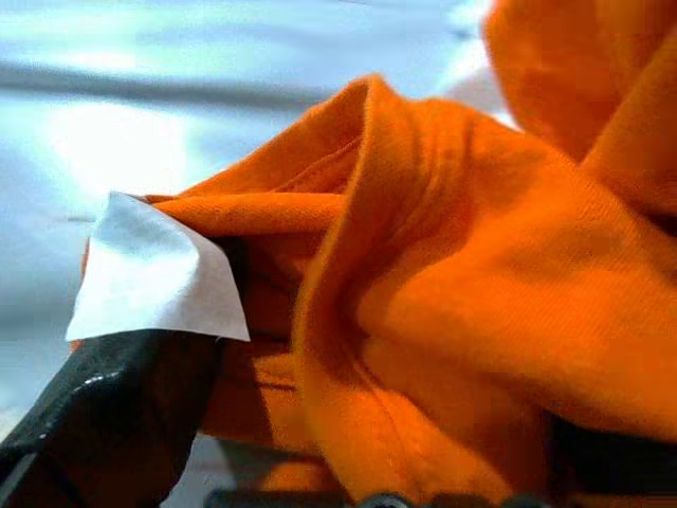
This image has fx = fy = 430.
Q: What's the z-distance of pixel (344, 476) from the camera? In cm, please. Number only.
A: 6.8
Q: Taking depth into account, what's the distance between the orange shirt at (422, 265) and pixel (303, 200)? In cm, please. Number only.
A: 2.5
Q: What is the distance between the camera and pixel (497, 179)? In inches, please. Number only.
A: 2.8
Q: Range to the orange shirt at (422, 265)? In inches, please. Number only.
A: 2.8
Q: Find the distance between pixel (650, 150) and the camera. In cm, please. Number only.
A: 6.5
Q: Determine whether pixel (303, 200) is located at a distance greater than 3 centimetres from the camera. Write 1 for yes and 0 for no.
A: 1
